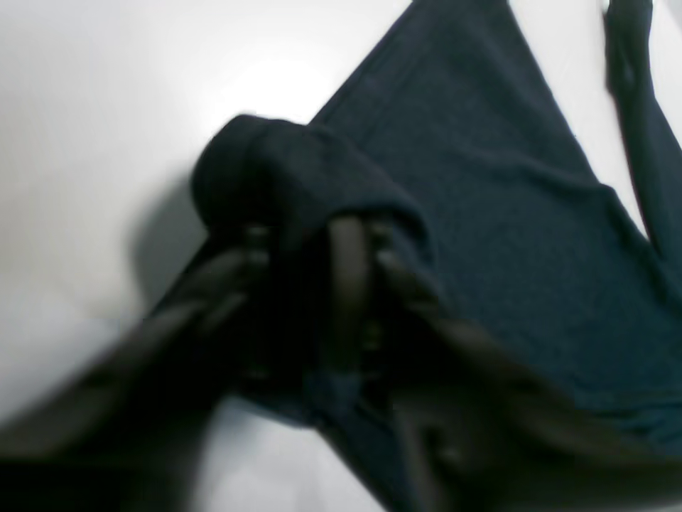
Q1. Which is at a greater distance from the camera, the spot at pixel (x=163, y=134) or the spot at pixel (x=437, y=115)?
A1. the spot at pixel (x=437, y=115)

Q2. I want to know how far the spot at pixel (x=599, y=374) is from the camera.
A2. 0.284 m

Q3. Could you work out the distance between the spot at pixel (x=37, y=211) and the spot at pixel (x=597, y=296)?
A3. 0.334 m

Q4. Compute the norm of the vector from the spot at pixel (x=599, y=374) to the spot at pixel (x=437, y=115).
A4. 0.215 m

